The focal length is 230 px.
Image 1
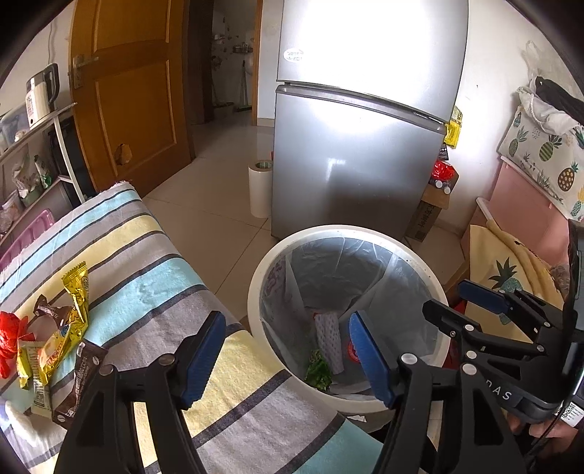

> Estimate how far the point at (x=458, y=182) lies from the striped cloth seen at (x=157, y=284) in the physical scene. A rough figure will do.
130 centimetres
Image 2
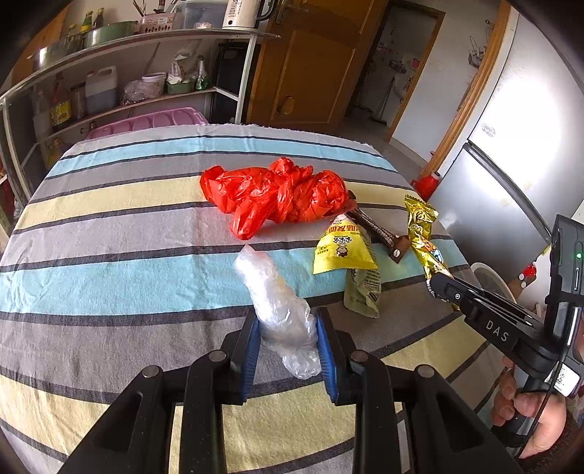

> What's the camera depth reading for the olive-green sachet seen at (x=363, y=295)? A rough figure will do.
16 centimetres
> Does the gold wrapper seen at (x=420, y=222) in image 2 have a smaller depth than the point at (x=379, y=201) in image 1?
Yes
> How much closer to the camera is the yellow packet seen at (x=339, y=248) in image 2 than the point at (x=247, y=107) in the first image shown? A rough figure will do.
270 centimetres
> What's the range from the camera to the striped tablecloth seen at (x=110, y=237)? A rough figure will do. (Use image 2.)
14 centimetres
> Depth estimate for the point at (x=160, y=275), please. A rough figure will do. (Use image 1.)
19 centimetres
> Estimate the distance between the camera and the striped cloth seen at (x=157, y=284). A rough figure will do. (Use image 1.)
18 centimetres
